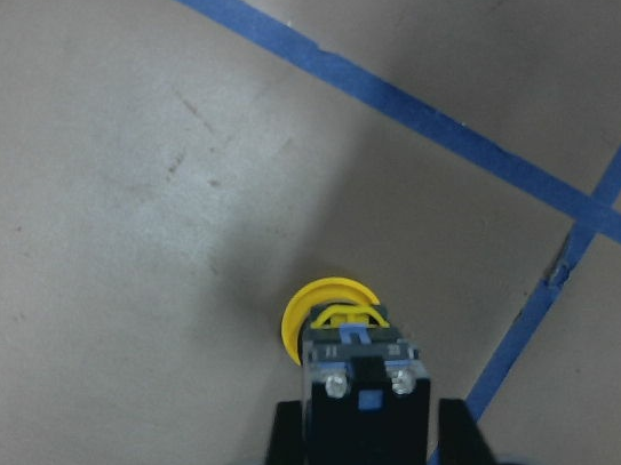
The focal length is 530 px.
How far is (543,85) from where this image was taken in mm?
190

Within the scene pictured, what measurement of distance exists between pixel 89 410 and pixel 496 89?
19.5cm

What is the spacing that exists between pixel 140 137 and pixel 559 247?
0.162 meters

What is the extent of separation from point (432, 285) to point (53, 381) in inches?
5.89

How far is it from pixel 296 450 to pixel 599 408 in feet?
0.526

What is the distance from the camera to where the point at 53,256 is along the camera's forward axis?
0.193m

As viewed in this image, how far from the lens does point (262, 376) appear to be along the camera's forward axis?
0.684 ft

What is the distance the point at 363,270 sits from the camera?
7.92 inches

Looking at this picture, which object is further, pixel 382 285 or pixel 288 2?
pixel 382 285

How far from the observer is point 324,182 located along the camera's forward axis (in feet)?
0.633

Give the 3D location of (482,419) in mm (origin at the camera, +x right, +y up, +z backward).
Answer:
(72, -79, -219)

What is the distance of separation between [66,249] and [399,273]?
122 mm

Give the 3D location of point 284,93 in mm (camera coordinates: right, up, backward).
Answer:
(-9, 48, -185)

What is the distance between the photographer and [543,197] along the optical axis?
0.653ft

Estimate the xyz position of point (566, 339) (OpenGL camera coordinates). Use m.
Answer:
(0.105, -0.044, -0.213)

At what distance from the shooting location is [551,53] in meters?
0.187

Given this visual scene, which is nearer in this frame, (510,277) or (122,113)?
(122,113)

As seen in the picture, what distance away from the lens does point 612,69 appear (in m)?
0.190

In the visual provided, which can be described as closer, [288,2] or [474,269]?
[288,2]

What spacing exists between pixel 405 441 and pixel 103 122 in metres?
0.140

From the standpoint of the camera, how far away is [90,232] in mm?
192
